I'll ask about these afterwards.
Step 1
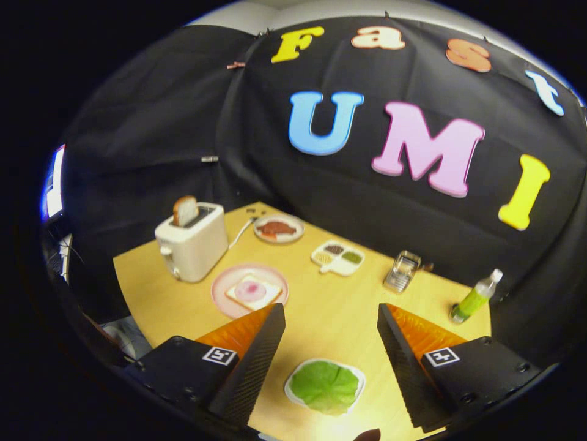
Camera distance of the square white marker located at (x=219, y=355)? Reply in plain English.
The square white marker located at (x=219, y=355) is at a depth of 68 millimeters.
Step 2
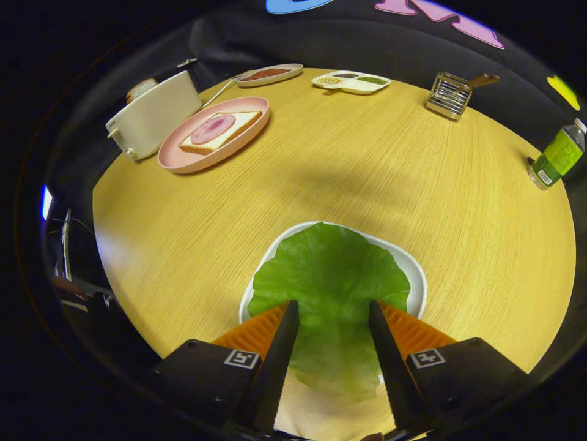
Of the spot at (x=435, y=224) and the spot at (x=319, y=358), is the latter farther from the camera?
no
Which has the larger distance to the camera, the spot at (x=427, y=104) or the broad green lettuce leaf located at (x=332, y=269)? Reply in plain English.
Between the spot at (x=427, y=104) and the broad green lettuce leaf located at (x=332, y=269), the object deeper in the scene is the spot at (x=427, y=104).
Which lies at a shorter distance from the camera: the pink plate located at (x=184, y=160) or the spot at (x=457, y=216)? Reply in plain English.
Between the pink plate located at (x=184, y=160) and the spot at (x=457, y=216), the one more in the foreground is the spot at (x=457, y=216).
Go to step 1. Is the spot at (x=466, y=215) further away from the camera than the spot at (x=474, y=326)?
yes
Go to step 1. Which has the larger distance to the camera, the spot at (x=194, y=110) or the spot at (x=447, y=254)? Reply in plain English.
Of the two, the spot at (x=194, y=110) and the spot at (x=447, y=254), the farther is the spot at (x=194, y=110).
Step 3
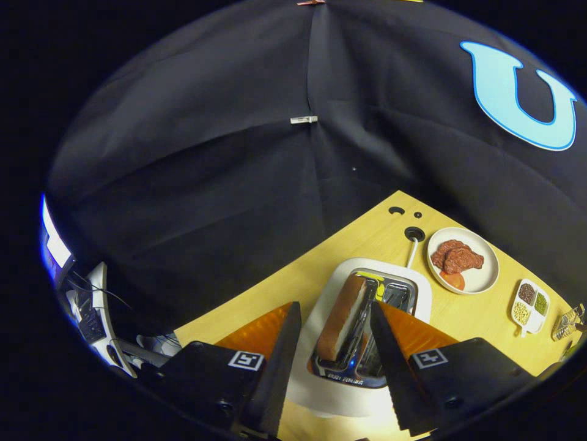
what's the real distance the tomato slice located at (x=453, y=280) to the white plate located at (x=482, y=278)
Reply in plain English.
Taking depth into account, the tomato slice located at (x=453, y=280) and the white plate located at (x=482, y=278) are 89 millimeters apart.
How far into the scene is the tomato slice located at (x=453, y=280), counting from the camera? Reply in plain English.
The tomato slice located at (x=453, y=280) appears at a camera distance of 308 millimeters.
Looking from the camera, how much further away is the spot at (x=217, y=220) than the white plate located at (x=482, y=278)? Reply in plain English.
The additional distance from the camera to the spot at (x=217, y=220), beyond the white plate located at (x=482, y=278), is 443 millimeters.
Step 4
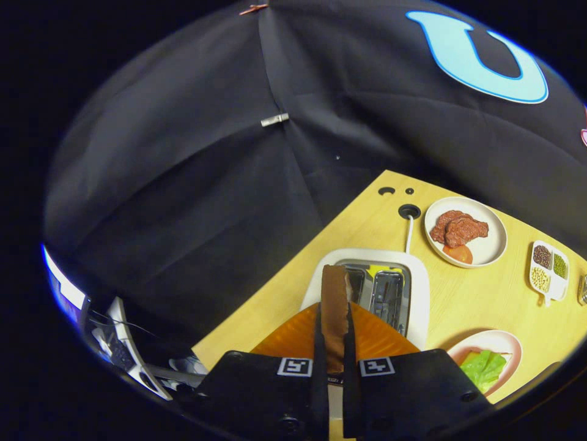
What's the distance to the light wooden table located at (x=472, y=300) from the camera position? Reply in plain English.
The photo places the light wooden table located at (x=472, y=300) at a depth of 223 millimeters.
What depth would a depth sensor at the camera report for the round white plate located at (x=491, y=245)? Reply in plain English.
The round white plate located at (x=491, y=245) sits 268 millimeters from the camera.
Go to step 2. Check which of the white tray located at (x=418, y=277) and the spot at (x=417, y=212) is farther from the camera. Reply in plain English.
Between the white tray located at (x=418, y=277) and the spot at (x=417, y=212), the more distant from the lens is the spot at (x=417, y=212).
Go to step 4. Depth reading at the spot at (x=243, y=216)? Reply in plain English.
The estimated depth of the spot at (x=243, y=216) from the camera is 766 millimeters.
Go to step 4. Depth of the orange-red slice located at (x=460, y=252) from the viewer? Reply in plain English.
Judging by eye, the orange-red slice located at (x=460, y=252) is 294 millimeters from the camera.
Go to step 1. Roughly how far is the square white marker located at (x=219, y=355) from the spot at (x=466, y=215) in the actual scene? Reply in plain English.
The distance of the square white marker located at (x=219, y=355) from the spot at (x=466, y=215) is about 732 millimeters.
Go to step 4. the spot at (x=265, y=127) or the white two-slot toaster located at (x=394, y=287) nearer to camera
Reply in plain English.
Looking at the spot at (x=265, y=127) and the white two-slot toaster located at (x=394, y=287), what sits nearer the lens is the white two-slot toaster located at (x=394, y=287).
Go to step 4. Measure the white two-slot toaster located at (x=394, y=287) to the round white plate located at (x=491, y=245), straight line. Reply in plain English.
The vector from the white two-slot toaster located at (x=394, y=287) to the round white plate located at (x=491, y=245) has a length of 335 millimeters.
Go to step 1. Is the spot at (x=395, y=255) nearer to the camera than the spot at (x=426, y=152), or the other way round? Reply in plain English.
Of the spot at (x=426, y=152) and the spot at (x=395, y=255), the camera is closer to the spot at (x=426, y=152).
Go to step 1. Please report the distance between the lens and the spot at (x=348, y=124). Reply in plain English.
The distance between the lens and the spot at (x=348, y=124) is 636 millimeters.
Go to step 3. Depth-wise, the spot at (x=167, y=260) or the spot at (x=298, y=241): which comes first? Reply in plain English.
Looking at the spot at (x=167, y=260) and the spot at (x=298, y=241), the camera sits closer to the spot at (x=167, y=260).
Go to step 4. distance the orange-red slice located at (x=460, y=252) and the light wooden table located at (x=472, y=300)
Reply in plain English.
Between the orange-red slice located at (x=460, y=252) and the light wooden table located at (x=472, y=300), the distance is 119 millimeters.
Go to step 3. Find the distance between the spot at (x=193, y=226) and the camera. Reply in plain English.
In camera coordinates, the spot at (x=193, y=226) has a depth of 687 millimeters.
